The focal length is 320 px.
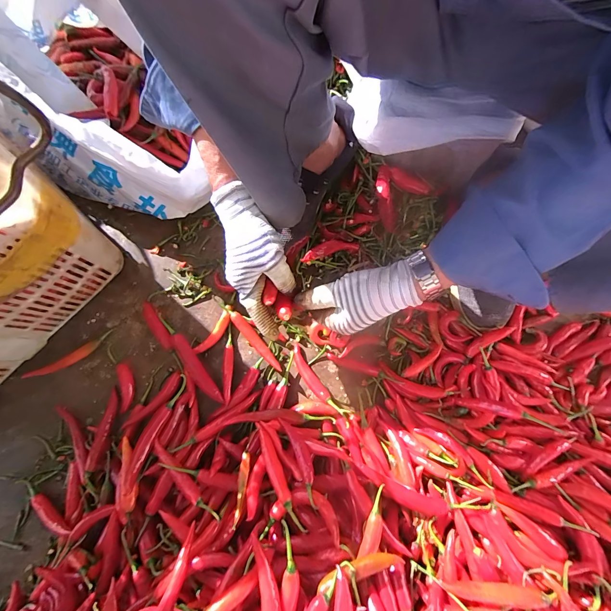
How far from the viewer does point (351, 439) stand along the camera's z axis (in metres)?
0.47

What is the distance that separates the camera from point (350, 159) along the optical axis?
0.50 meters

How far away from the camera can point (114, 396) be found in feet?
1.64

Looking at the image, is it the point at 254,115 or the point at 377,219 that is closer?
the point at 254,115

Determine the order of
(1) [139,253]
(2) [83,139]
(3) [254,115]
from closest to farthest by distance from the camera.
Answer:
(3) [254,115] → (2) [83,139] → (1) [139,253]

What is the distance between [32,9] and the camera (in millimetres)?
441

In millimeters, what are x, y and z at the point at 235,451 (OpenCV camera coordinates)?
(-99, 206, 457)

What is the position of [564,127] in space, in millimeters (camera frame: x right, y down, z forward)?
(217, -149, 273)

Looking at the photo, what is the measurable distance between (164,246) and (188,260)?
50 millimetres

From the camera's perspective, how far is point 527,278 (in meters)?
0.30

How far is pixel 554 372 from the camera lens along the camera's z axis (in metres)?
0.50

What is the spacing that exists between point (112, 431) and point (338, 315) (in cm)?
38.7

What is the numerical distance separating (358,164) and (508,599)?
1.868 feet

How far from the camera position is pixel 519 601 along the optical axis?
0.34 m

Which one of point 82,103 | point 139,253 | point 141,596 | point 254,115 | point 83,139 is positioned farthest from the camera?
point 139,253

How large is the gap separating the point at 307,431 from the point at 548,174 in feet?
1.32

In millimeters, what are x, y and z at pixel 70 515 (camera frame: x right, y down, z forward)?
(-334, 298, 461)

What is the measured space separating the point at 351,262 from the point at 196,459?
37.5cm

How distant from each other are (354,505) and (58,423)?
17.86 inches

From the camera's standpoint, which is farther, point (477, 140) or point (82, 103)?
point (82, 103)

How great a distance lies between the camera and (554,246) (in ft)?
0.91

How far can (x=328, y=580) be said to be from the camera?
34.1 cm

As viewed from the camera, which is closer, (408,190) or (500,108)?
(500,108)
